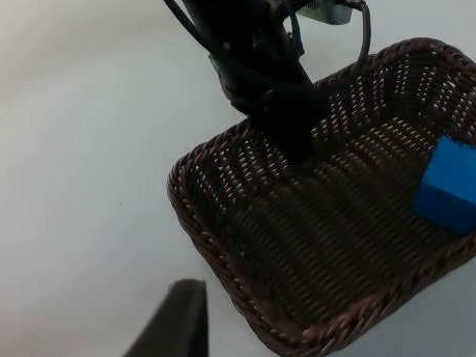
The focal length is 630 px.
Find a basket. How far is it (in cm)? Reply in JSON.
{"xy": [317, 248], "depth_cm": 53.3}
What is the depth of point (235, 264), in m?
0.467
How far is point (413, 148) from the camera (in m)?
0.598
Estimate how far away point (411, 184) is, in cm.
57.5
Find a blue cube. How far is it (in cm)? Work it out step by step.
Pixel: (456, 190)
Opposite edges: (441, 225), (474, 147)
Apparent size = √((474 − 441)² + (225 − 147)²) = 85 px
Physical size ≈ 7.0 cm
Depth = focal length × physical size / apparent size = 630 × 7.0 / 85 = 51.9 cm
